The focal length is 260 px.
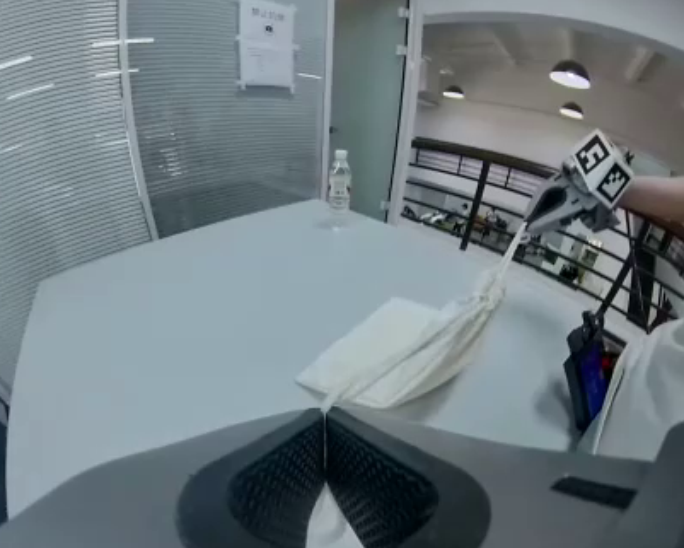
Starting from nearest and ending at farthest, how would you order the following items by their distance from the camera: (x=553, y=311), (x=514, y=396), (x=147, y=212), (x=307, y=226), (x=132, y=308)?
(x=514, y=396) < (x=132, y=308) < (x=553, y=311) < (x=307, y=226) < (x=147, y=212)

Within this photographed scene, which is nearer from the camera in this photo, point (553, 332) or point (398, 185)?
point (553, 332)

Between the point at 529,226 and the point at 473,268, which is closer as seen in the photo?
the point at 529,226

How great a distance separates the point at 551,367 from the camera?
358 mm

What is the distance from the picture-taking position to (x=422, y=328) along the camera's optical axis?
16.09 inches

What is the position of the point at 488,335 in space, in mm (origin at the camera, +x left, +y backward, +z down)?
(-262, -419, 107)

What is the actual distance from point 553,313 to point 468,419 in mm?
383

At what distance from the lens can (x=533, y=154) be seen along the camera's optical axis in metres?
3.900

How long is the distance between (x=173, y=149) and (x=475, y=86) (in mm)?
4831

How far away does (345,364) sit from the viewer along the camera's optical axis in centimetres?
33.5

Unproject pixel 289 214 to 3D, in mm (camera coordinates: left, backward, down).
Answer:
(180, -861, -207)

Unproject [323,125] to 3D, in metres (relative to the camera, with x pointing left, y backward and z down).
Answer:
(0.108, -1.487, -0.932)

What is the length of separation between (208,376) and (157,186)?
1085 millimetres

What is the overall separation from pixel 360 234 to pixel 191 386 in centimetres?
58.6

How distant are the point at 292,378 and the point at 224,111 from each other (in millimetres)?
1276

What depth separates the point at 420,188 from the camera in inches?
103.15

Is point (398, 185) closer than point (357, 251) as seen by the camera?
No

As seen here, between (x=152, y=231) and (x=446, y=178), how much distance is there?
8.987 ft

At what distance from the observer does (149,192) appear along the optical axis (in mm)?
957

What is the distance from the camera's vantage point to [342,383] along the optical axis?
30.8 cm

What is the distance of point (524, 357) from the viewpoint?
1.237 feet

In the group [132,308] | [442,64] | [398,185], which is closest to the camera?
[132,308]

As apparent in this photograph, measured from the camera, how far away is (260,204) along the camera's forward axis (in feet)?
4.662
